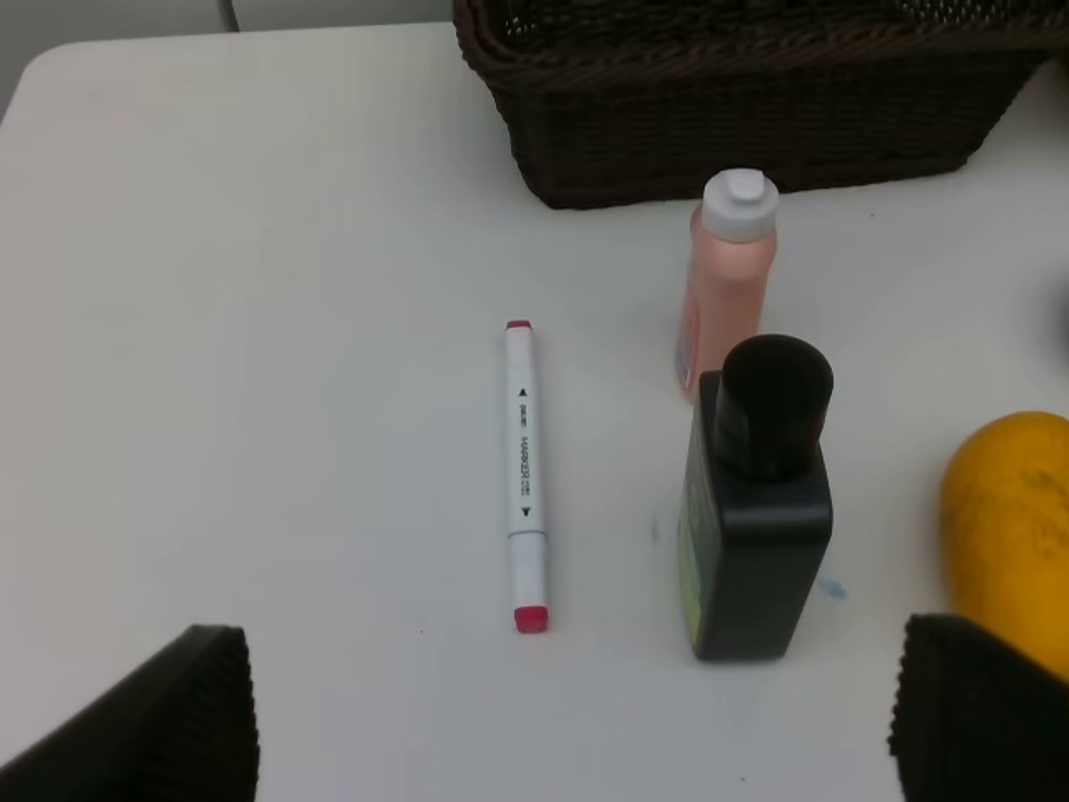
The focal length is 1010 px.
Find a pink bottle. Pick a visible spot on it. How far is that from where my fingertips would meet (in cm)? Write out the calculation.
Where the fingertips would meet: pixel (571, 655), depth ~ 12.4 cm
Pink bottle: pixel (729, 276), depth ~ 38.7 cm
Forward = object depth - fingertip depth = 38.7 - 12.4 = 26.3 cm
Right of the fingertips ~ 6.7 cm
Down from the fingertips ~ -8.0 cm
Distance = sqrt(forward**2 + right**2 + down**2) = sqrt(26.3**2 + 6.7**2 + (-8.0)**2) = 28.3 cm
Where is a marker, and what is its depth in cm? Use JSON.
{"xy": [525, 475], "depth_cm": 41.5}
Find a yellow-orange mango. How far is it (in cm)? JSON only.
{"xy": [1011, 517], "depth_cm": 35.5}
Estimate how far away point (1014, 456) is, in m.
0.370
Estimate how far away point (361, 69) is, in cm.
60.9
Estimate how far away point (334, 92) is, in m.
0.595
